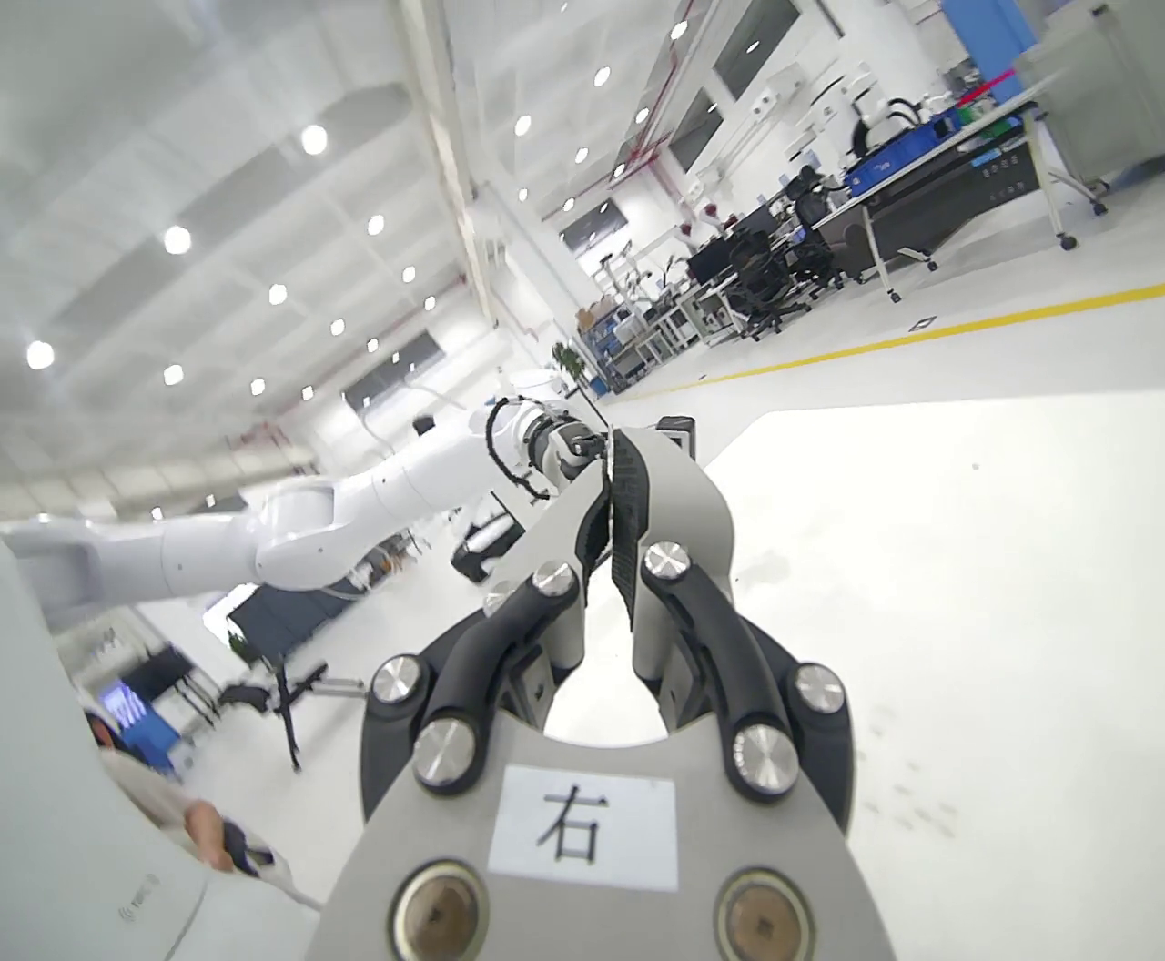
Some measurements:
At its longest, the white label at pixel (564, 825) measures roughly two centimetres.
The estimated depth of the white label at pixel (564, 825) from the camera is five centimetres.
